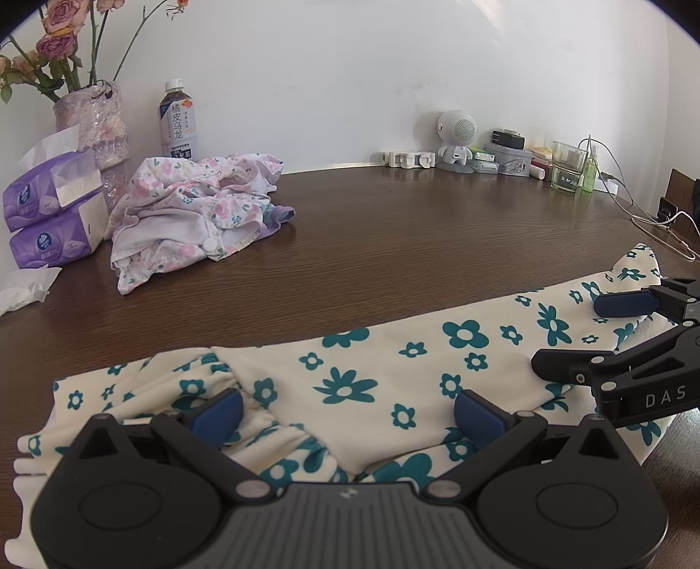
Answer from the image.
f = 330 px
Could you estimate how far the point at (394,270) is from the camera?
A) 2.5 cm
B) 5.6 cm
C) 12.2 cm
D) 26.8 cm
Answer: D) 26.8 cm
How far back from the lens is the point at (215,130)?
A) 48.0 cm
B) 96.7 cm
C) 194.6 cm
Answer: A) 48.0 cm
What is the depth value of the point at (448,327)?
A) 32.7 cm
B) 19.1 cm
C) 56.1 cm
Answer: B) 19.1 cm
Depth order question: does the point at (392,60) come after the point at (267,449) going away from the camera?
A) Yes
B) No
Answer: A) Yes
Could you estimate how far the point at (437,195) is from the camera?
A) 44.7 cm
B) 14.1 cm
C) 25.1 cm
D) 79.6 cm
Answer: A) 44.7 cm
how far away is the point at (437,195) from the point at (394,270)
A) 53.7 cm
B) 24.6 cm
Answer: B) 24.6 cm
From where this photo was taken, how far away is the point at (169,448)?
A) 2.5 cm
B) 4.3 cm
C) 12.5 cm
D) 7.3 cm
Answer: D) 7.3 cm
